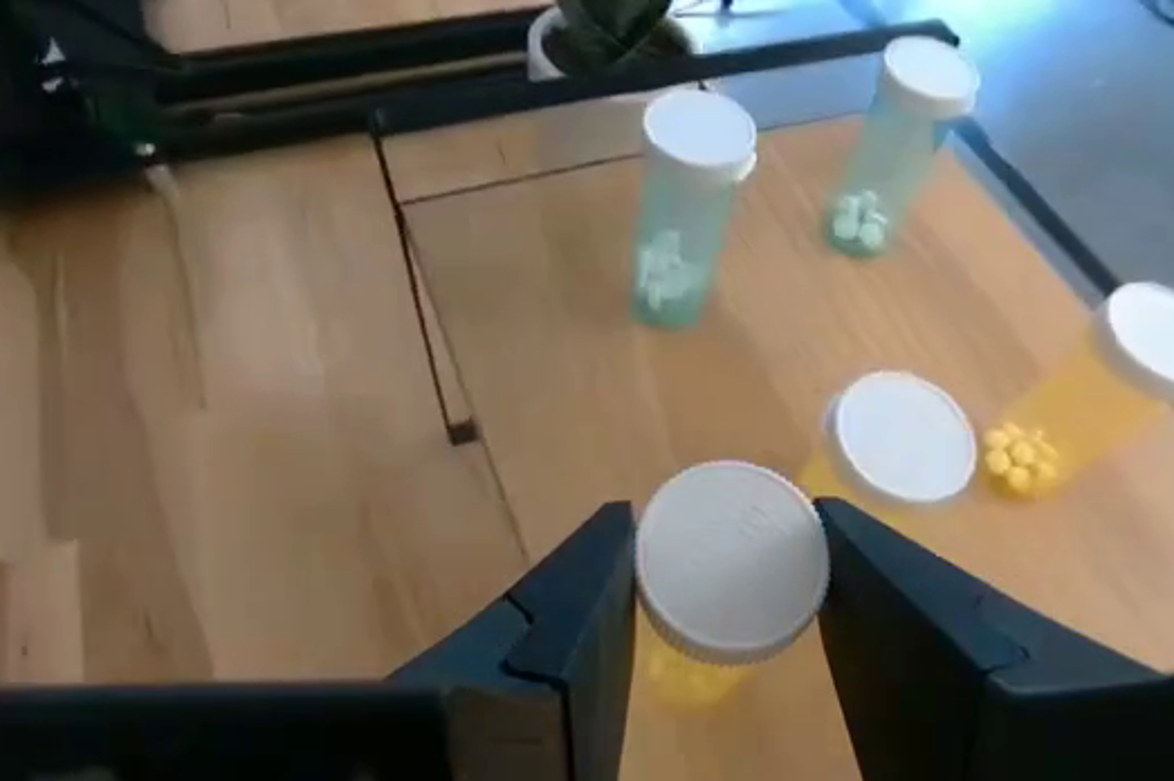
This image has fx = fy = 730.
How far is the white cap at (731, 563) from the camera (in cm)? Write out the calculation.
True size ≈ 2.7 cm
Edges: (731, 461), (731, 663)
Size in pixels = 663 - 461 = 202 px
Distance from the camera = focal length * true size / size in pixels = 730 * 2.7 / 202 = 9.8 cm
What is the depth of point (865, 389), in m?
0.133
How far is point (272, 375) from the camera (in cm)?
35.1
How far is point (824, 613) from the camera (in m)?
0.096
